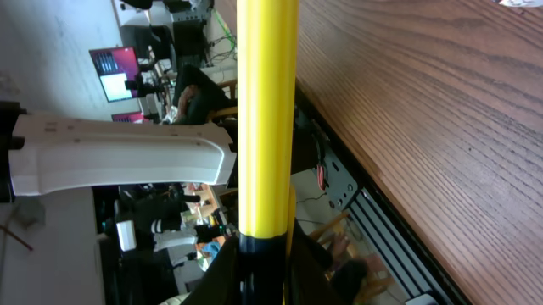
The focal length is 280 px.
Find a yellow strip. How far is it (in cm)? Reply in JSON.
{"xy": [266, 16], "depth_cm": 5.7}
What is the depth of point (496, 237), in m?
0.232
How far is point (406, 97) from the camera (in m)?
0.280
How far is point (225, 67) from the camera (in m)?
2.881
